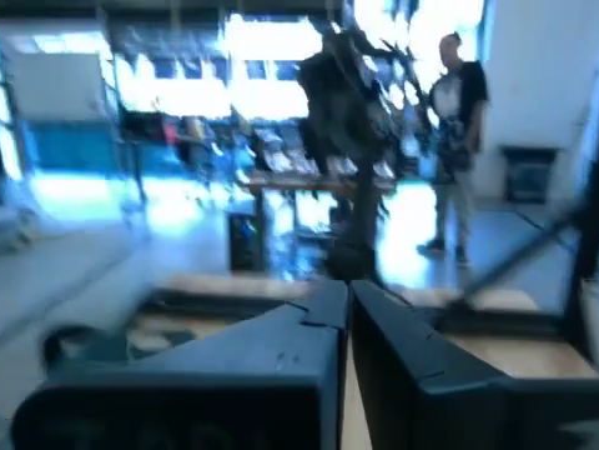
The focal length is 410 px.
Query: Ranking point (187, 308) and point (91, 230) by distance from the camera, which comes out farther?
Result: point (91, 230)
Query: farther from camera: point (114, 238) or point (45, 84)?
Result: Point (45, 84) is further.
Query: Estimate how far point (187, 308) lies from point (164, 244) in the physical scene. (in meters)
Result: It comes to 3.01 m.
